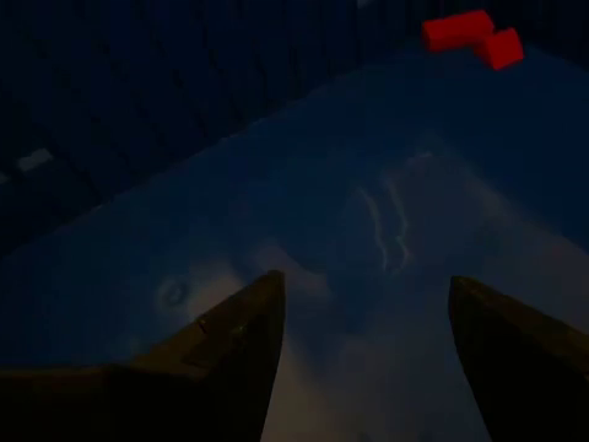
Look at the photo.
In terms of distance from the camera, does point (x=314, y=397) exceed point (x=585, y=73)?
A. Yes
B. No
B
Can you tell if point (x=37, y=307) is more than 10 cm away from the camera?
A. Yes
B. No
A
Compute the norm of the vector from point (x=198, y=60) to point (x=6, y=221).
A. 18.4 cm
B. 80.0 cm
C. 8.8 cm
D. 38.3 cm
A
